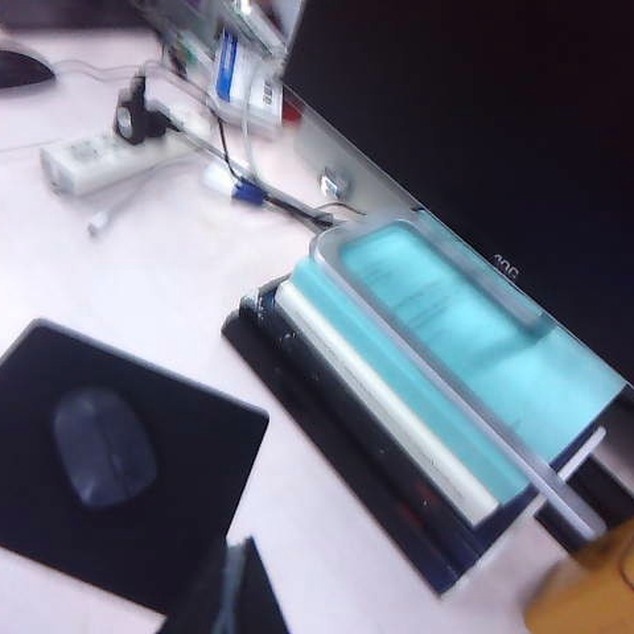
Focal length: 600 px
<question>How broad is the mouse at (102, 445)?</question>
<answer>6 cm</answer>
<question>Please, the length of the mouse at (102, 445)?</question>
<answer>9 cm</answer>
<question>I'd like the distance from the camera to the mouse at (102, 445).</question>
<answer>43 cm</answer>
